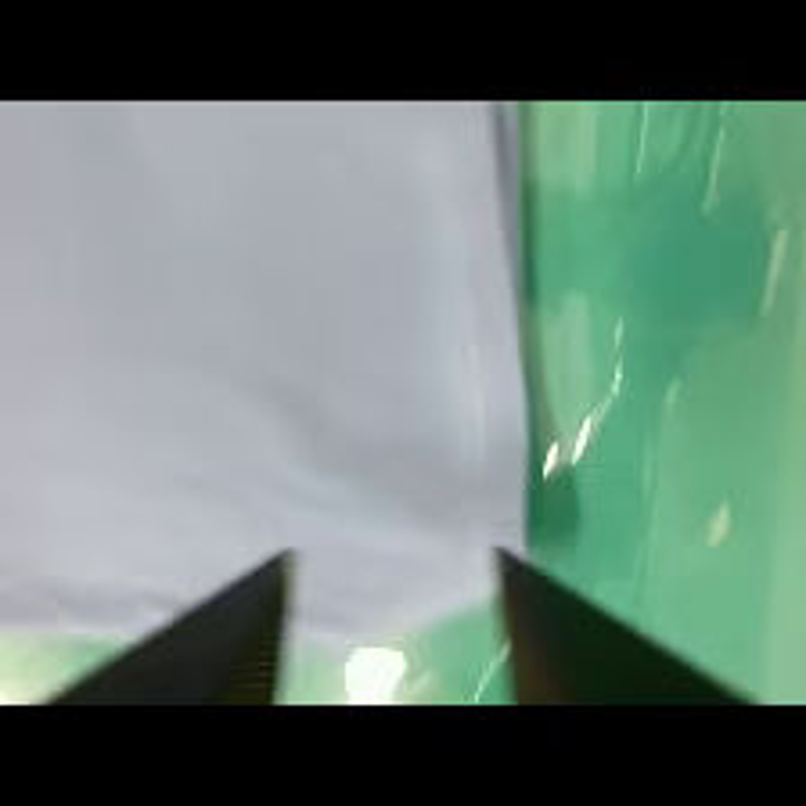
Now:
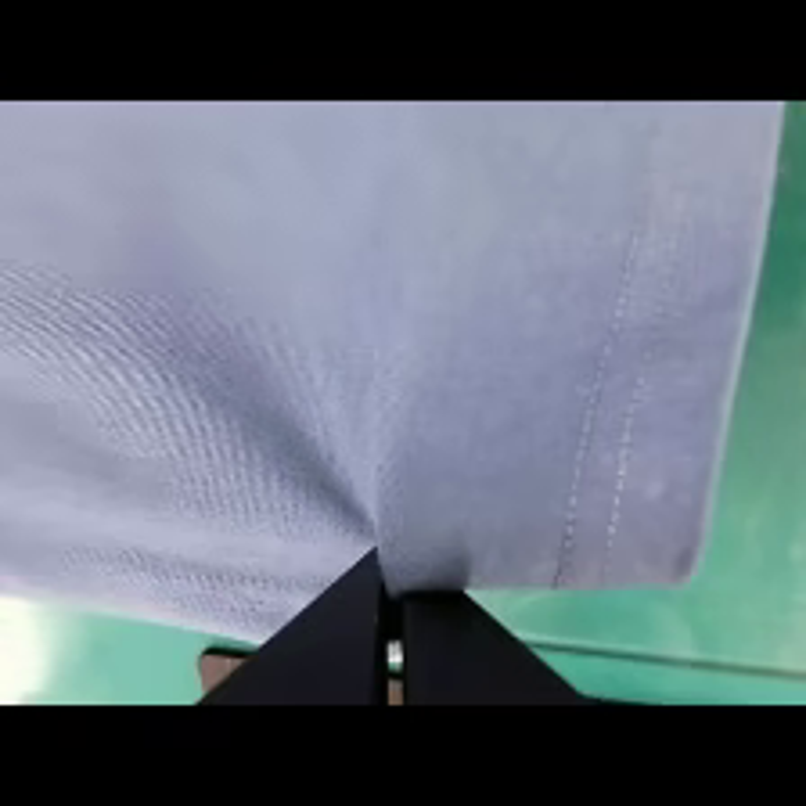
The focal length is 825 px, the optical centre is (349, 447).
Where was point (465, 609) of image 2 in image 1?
on the gripper
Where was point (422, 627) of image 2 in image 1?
on the gripper
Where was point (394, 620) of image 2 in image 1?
on the gripper
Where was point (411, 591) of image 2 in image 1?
on the gripper
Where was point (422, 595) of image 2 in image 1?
on the gripper
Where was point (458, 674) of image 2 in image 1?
on the gripper
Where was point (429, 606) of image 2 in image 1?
on the gripper
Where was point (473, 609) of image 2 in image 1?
on the gripper
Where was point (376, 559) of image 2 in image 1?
on the gripper
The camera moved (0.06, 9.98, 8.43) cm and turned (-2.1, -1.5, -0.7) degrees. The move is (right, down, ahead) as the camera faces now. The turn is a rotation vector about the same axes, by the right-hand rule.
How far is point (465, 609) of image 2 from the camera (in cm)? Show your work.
Match in image 1: it moves with the camera, so can't triangulate
Depth by eye ≈ 13.3 cm
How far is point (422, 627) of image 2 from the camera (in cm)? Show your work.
Match in image 1: it moves with the camera, so can't triangulate
Depth by eye ≈ 12.8 cm
